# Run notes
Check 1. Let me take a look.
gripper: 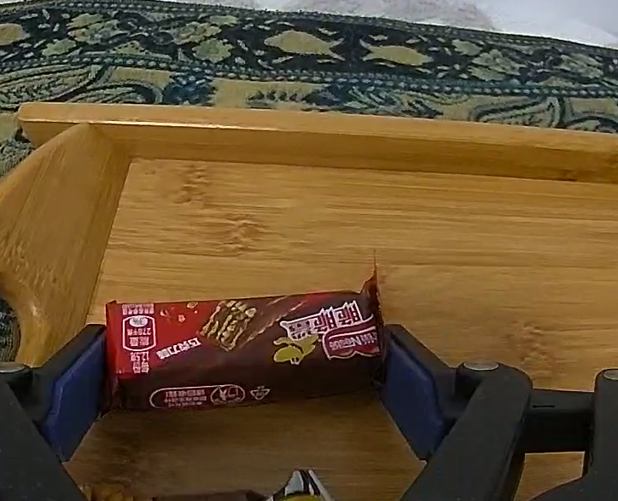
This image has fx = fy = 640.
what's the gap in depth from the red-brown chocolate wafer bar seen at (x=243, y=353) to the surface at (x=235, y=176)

0.085 m

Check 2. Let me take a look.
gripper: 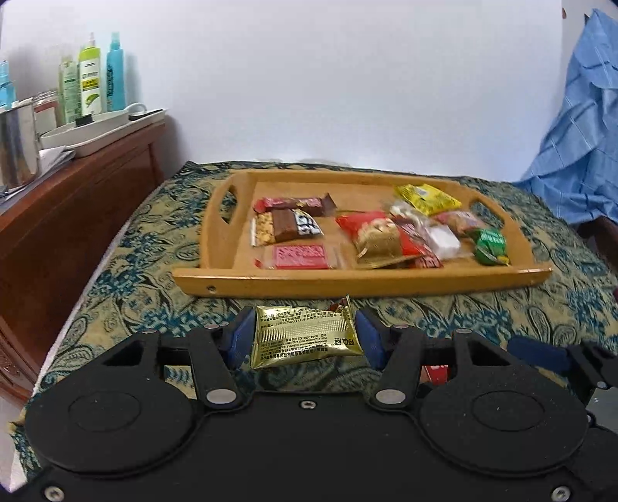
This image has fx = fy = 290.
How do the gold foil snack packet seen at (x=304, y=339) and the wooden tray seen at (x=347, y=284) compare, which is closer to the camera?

the gold foil snack packet

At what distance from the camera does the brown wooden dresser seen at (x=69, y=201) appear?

0.242 m

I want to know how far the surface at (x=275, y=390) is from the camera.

0.164 m

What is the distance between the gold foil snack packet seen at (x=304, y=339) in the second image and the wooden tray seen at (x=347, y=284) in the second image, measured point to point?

0.087 m

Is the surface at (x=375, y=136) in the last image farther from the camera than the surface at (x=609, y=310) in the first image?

yes

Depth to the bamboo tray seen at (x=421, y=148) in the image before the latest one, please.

0.222 m

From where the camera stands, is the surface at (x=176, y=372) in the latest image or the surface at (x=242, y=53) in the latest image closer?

the surface at (x=176, y=372) in the latest image

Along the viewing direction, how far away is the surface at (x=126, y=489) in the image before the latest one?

0.143 m

